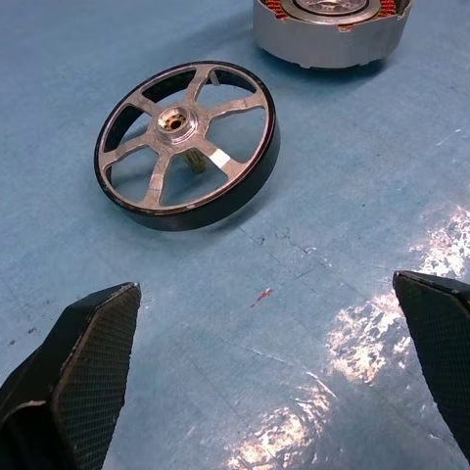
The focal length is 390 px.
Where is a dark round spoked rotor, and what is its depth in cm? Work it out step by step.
Pixel: (178, 126)
Edge pixels: (111, 198), (269, 93)
Size in pixels = √((269 − 111)² + (198 − 93)²) = 190 px
Actual size ≈ 7.5 cm
Depth = focal length × actual size / size in pixels = 390 × 7.5 / 190 = 15.4 cm
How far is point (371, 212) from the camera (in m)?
0.155
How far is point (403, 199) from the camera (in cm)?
15.8
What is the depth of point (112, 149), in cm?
17.2
